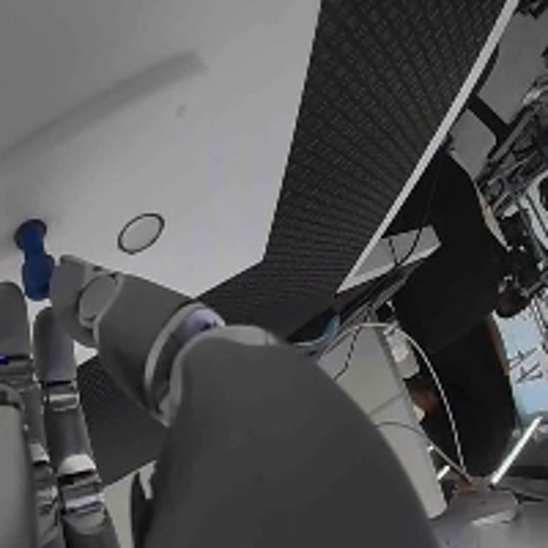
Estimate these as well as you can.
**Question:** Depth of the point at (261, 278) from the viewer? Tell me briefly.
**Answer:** Approximately 31.1 cm.

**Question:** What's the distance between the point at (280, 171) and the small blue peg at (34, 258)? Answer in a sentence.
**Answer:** The distance is about 12.4 cm.

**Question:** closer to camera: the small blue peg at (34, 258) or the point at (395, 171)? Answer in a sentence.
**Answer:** The small blue peg at (34, 258) is closer to the camera.

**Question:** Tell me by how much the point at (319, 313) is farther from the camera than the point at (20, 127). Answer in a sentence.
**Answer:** It's 48.8 cm farther away.

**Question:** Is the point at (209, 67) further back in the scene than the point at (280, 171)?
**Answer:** nope

